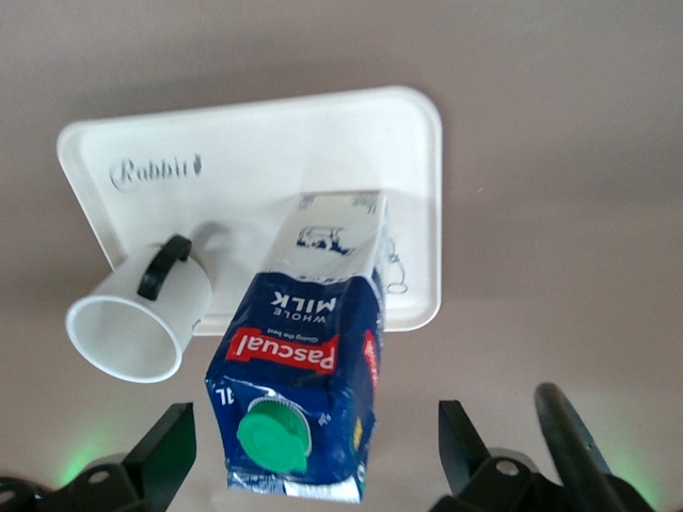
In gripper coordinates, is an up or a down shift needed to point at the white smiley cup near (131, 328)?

Move the gripper down.

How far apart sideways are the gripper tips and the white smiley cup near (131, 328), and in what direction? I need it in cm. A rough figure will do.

Should be 18 centimeters to the left.

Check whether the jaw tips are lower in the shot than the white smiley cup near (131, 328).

Yes.

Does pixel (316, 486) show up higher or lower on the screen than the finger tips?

In the camera image, pixel (316, 486) appears lower than the finger tips.

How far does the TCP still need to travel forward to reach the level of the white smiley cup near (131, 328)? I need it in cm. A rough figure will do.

About 21 centimeters, forward only.

